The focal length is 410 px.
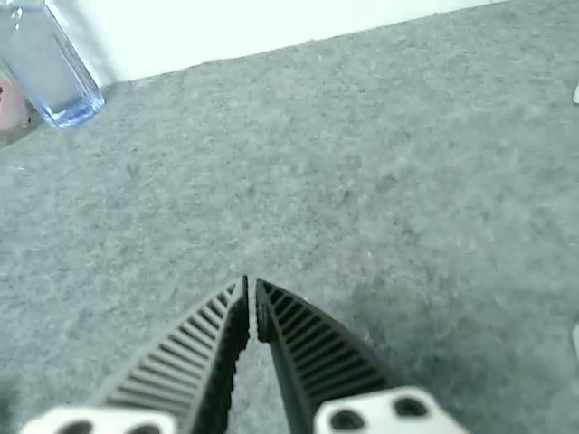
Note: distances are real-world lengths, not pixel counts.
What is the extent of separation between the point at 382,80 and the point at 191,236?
0.207 metres

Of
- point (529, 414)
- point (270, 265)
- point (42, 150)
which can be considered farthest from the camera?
point (42, 150)

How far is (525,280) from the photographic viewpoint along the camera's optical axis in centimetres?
21.0

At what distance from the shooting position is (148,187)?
1.041 feet

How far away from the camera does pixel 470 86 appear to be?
319 millimetres

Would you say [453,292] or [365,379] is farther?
[453,292]

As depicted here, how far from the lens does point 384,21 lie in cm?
40.4

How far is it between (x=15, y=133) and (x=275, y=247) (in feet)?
1.017

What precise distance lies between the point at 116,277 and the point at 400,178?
0.197 meters

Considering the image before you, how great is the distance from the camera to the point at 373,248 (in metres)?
0.241

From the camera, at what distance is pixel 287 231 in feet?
0.860

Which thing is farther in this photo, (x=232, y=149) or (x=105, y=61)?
(x=105, y=61)

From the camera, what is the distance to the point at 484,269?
0.218 meters

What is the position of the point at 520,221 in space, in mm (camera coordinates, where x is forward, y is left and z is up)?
(233, -132, -2)

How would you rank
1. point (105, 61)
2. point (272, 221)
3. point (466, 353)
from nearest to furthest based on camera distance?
point (466, 353) < point (272, 221) < point (105, 61)

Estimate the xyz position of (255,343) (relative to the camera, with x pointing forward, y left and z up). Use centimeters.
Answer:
(21.5, 1.7, -6.6)

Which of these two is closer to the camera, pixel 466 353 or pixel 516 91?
pixel 466 353

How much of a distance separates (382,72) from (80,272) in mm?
285

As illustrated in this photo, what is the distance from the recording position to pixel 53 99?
0.386m

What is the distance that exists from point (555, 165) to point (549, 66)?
11.1 centimetres

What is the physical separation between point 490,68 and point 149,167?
286mm

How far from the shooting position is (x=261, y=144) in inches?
12.74

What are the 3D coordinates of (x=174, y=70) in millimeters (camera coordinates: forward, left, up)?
(429, 119, 154)
